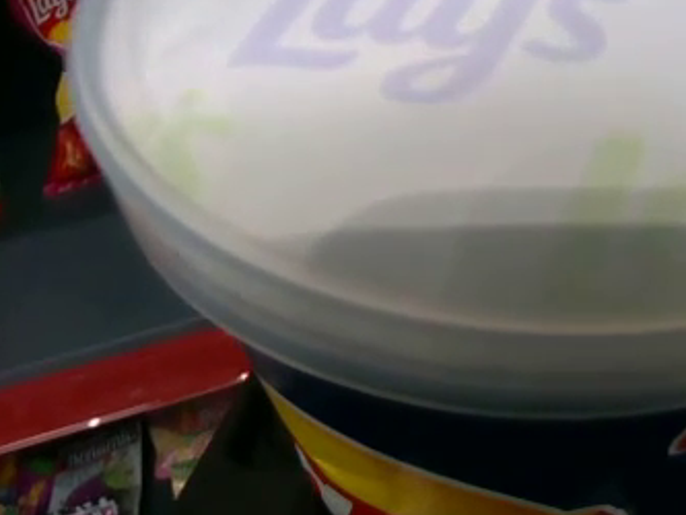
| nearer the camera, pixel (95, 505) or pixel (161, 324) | Pixel (161, 324) |
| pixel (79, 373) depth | 0.411 m |
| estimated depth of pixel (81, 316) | 0.445 m |
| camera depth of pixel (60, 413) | 0.415 m |
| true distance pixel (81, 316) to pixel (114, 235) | 0.080 m |
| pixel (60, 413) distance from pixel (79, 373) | 0.027 m |
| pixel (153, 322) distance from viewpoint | 0.426 m |
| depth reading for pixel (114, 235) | 0.505 m |
